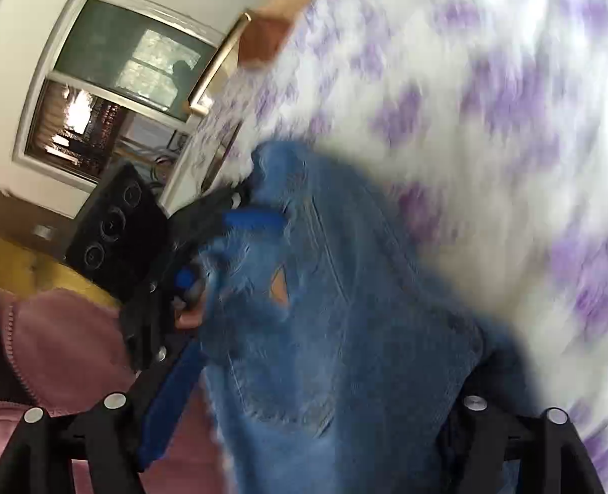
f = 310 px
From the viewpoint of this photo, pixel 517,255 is 12 cm away.
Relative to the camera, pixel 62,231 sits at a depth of 143 cm.
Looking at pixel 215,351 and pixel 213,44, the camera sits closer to pixel 215,351.
